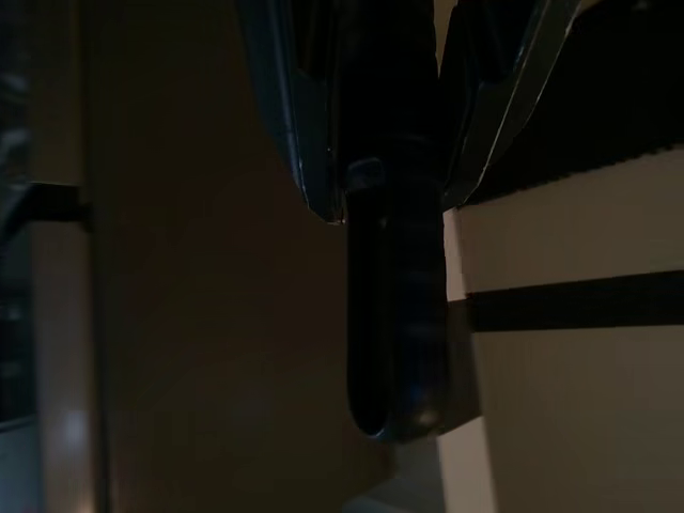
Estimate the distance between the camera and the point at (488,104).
about 7.2 centimetres
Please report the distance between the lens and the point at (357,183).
about 7.8 centimetres
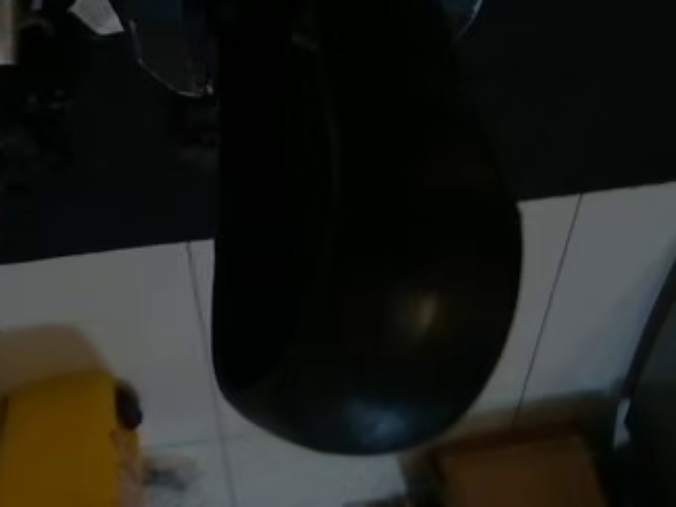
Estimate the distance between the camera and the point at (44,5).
about 81.4 centimetres
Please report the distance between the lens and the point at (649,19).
about 101.7 centimetres
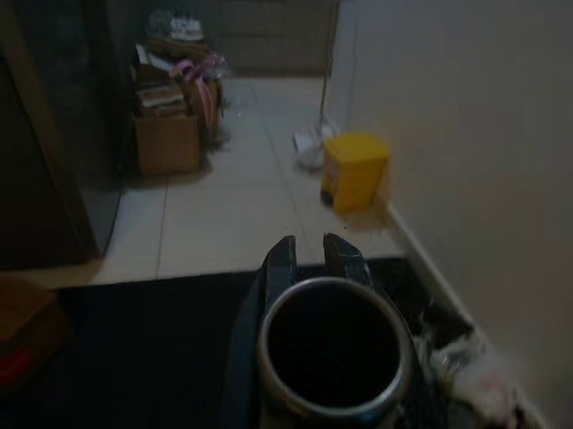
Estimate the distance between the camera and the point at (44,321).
about 92.1 centimetres
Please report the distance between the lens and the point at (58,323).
about 96.6 centimetres
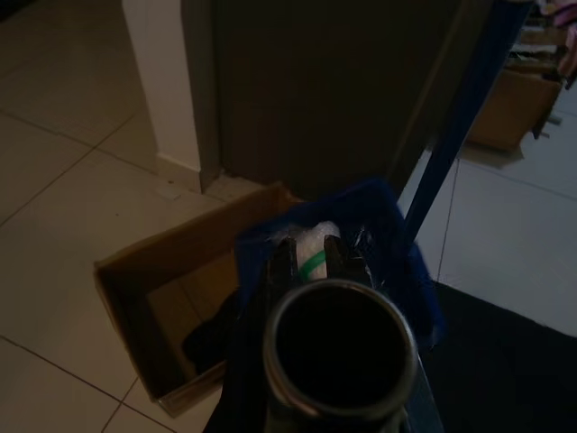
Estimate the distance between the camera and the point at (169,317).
about 81.3 centimetres
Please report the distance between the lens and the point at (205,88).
about 82.3 centimetres
